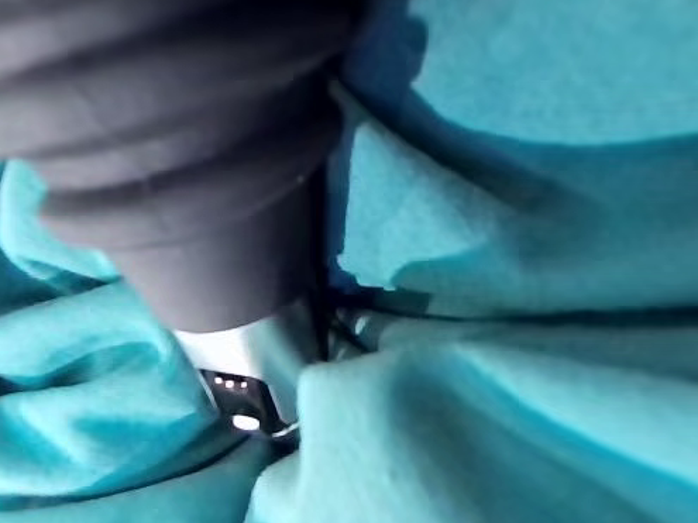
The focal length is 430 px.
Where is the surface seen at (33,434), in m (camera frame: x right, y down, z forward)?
(-0.061, 0.033, 0.079)

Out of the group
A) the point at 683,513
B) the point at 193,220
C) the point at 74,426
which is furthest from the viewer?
the point at 74,426

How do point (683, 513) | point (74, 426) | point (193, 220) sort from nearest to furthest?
1. point (683, 513)
2. point (193, 220)
3. point (74, 426)

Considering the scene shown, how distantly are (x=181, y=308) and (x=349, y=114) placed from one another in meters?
0.045

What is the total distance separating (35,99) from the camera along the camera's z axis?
2.9cm

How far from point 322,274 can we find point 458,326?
1.17 inches

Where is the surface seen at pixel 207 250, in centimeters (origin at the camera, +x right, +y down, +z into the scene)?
(-2.3, -0.2, 6.8)

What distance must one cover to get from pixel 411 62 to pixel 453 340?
0.143 ft

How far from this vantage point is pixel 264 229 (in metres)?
0.070

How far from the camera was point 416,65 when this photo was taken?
6.7 centimetres

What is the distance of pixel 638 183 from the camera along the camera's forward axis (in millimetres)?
47

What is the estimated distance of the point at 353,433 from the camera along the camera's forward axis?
0.045m

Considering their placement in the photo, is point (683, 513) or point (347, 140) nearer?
point (683, 513)

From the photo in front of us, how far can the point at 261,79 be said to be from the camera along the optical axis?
0.058 metres

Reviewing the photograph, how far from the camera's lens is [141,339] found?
0.083m

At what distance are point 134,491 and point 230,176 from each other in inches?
2.85

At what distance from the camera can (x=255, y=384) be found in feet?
0.274

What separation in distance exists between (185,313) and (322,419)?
31 mm

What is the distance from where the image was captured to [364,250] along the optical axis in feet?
0.269

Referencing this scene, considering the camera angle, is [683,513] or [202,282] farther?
[202,282]

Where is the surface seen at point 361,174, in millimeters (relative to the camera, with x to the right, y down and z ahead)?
(2, -15, 76)

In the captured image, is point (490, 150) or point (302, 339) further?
point (302, 339)
